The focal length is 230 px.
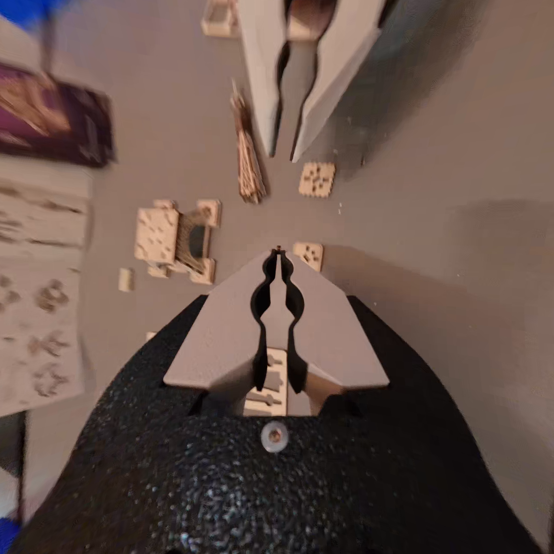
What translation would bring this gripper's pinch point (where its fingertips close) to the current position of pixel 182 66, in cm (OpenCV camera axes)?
(-10.3, -21.4, 10.0)

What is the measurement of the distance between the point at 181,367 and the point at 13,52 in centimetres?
62.5

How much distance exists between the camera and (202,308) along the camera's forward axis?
9.0 centimetres

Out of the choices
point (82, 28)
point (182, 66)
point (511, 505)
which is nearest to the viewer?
point (511, 505)

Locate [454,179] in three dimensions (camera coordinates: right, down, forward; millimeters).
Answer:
(127, -70, 166)

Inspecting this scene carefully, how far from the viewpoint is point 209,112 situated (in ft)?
0.79

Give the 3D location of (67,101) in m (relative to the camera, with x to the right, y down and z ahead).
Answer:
(-0.240, -0.201, 0.266)

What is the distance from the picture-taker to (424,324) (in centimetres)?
17.3

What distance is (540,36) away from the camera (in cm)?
15.0

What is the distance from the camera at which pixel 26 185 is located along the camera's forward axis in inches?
10.31

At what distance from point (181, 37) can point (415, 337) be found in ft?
1.24

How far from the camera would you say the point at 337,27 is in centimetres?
10.3

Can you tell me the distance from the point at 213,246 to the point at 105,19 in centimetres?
33.9

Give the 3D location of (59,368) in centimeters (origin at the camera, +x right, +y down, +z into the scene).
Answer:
(-26.0, 10.9, 27.8)

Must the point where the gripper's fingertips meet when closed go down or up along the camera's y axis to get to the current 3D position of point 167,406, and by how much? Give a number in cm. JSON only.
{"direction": "down", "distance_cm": 4.7}

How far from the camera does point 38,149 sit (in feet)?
0.82

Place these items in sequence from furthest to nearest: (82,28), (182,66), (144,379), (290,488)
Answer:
(82,28), (182,66), (144,379), (290,488)

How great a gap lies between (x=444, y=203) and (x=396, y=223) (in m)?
0.03

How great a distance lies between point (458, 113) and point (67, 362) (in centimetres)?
46.1

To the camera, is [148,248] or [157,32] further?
[157,32]

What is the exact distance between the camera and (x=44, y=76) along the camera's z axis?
0.840 ft

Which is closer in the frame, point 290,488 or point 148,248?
point 290,488

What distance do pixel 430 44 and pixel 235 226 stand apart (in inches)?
8.04

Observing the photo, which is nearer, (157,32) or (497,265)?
(497,265)

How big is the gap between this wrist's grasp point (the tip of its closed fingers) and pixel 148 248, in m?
0.14

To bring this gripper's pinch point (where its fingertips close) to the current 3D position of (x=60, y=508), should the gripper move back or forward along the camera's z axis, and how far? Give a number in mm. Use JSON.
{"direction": "back", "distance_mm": 110}

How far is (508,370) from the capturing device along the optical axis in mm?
156
